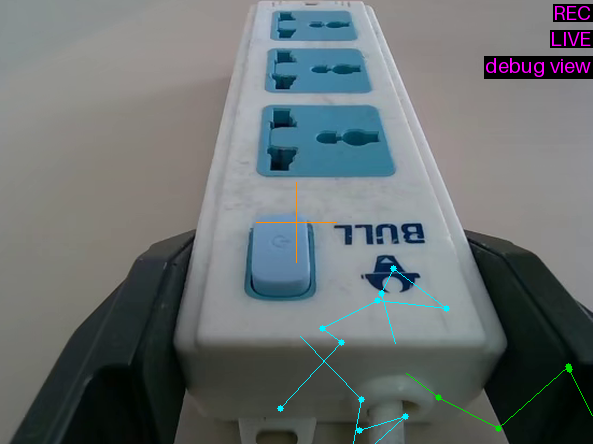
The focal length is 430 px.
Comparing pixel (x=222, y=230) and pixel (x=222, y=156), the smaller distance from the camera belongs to pixel (x=222, y=230).
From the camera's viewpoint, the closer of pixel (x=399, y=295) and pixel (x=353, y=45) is pixel (x=399, y=295).
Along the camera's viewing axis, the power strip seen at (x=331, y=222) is 8.4 cm out.
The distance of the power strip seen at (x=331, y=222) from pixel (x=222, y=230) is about 2.2 cm.
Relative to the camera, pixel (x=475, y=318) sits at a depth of 7.0 cm.
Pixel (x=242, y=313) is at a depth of 6.9 cm.
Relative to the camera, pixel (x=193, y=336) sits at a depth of 6.7 cm.
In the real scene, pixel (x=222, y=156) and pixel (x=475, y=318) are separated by 6.6 cm, point to point.
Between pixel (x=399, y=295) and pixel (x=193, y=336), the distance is 3.5 cm.
